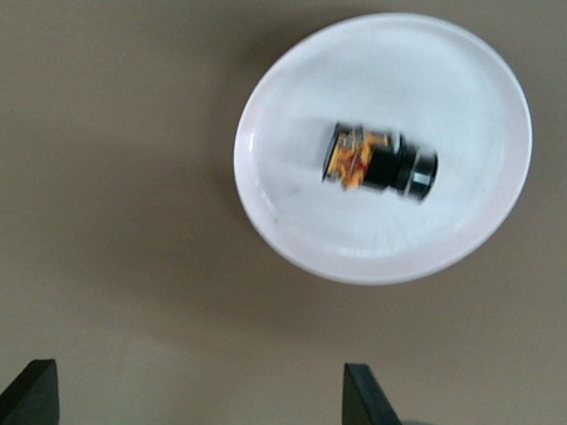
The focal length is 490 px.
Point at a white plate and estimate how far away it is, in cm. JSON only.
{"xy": [414, 76], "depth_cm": 29.8}
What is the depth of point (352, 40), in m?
0.290
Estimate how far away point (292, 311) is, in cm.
40.0
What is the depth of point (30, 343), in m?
0.457
